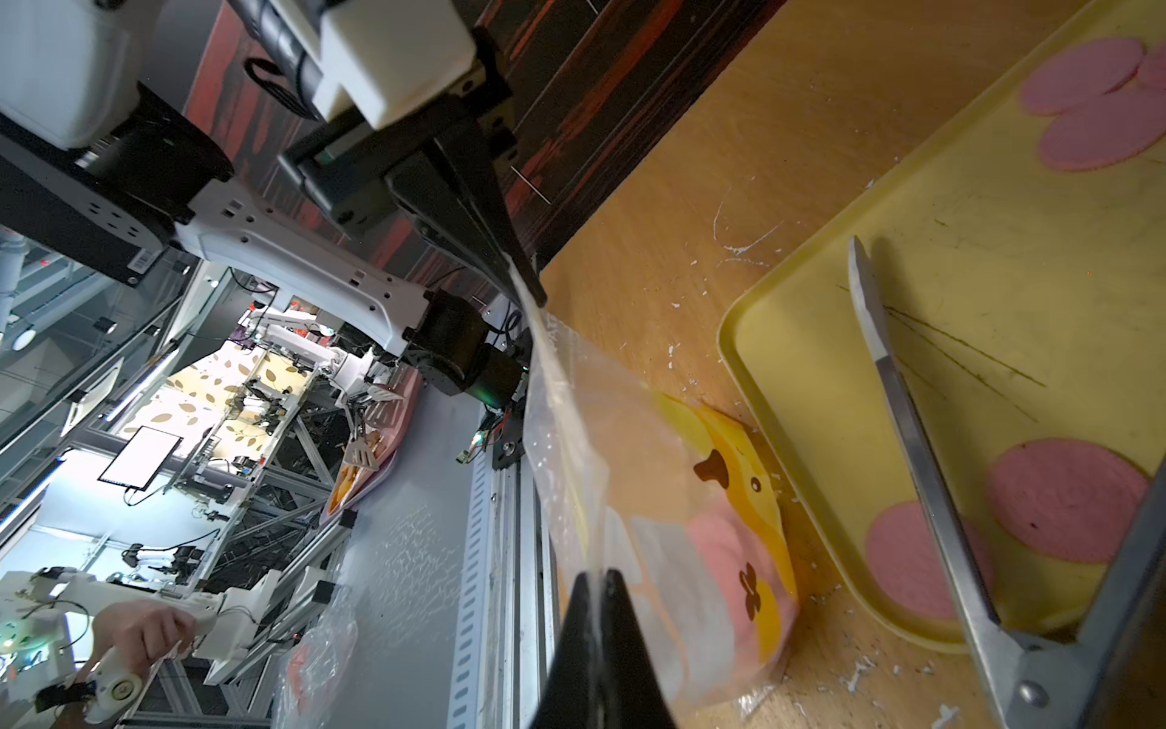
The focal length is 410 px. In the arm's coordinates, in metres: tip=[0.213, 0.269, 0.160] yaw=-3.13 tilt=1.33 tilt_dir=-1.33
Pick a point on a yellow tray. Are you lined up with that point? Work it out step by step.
Yellow tray: at (1018, 254)
Where the gripper would land if lowered straight down: (833, 685)
Error right in the picture: about 0.150 m
Error up in the picture: about 0.147 m
Picture right, in the arm's axes = (cos(yaw), sin(yaw)) = (cos(-3.13), sin(-3.13)) = (-1.000, -0.012)
Picture up, in the arm's axes = (-sin(yaw), cos(yaw)) = (0.012, -1.000)
Move = error right * picture right + error up * picture up = 0.150 * (-1.000, -0.012) + 0.147 * (0.012, -1.000) = (-0.148, -0.149) m
Goal = tip + move = (0.213, 0.269) + (-0.148, -0.149) = (0.065, 0.120) m
Distance to move = sqrt((-0.148)^2 + (-0.149)^2) = 0.210 m
Lined up (within 0.02 m)? 0.210 >= 0.02, so no
